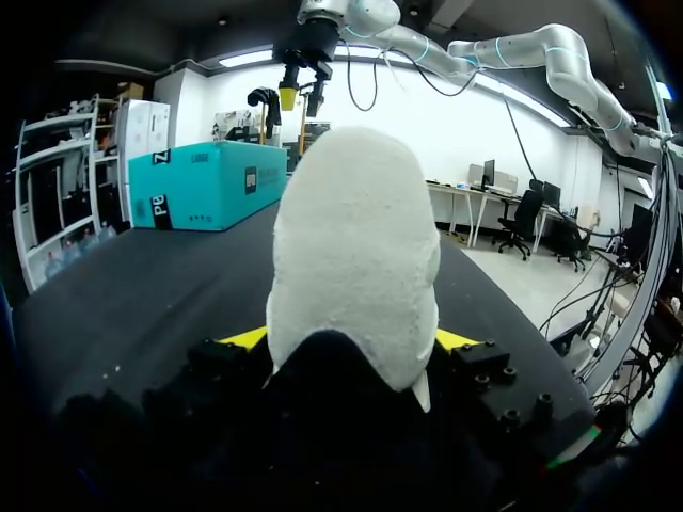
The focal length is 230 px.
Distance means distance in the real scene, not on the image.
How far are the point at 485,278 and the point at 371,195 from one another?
0.259 meters

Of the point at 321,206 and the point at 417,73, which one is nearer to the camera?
the point at 321,206

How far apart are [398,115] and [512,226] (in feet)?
6.911

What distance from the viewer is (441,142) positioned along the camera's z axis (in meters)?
2.727

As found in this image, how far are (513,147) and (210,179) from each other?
4067mm

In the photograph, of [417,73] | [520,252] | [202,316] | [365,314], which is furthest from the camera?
[520,252]

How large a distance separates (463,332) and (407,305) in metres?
0.130

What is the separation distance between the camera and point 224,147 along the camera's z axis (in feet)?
0.998

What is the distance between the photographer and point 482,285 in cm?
23.5

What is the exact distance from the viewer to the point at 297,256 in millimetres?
71

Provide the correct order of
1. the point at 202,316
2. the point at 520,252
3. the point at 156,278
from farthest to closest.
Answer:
the point at 520,252
the point at 156,278
the point at 202,316

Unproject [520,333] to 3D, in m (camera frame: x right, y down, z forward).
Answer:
(0.161, 0.077, 0.151)

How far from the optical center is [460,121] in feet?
8.435

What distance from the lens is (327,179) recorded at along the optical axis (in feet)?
0.228

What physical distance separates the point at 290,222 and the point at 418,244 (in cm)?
4.3

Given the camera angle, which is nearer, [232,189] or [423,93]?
[232,189]

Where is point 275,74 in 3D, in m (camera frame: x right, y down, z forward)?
(-1.045, -2.607, 2.433)

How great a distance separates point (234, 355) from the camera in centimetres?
6.5

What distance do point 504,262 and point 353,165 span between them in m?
2.925

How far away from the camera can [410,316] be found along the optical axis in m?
0.069

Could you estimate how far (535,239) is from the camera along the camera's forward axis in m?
2.777

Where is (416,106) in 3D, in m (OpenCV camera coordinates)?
(0.973, -2.010, 2.547)

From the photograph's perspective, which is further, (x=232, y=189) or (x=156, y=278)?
(x=232, y=189)
